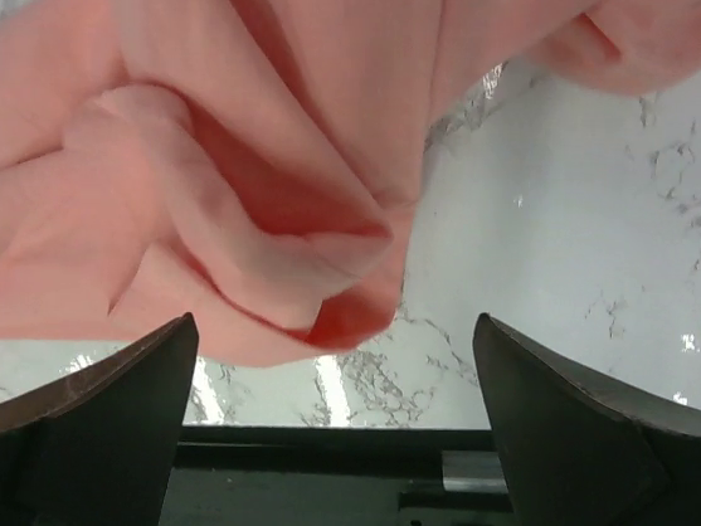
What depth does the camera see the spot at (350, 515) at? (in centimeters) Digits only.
30.2

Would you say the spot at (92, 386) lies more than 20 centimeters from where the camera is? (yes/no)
No

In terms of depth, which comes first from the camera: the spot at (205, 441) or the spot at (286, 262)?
spot at (286, 262)

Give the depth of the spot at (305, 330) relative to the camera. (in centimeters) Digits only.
19.1

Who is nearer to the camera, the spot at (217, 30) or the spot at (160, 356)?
spot at (160, 356)

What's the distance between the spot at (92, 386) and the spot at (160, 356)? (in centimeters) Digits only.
2.7

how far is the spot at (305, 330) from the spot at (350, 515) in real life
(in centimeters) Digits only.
17.2

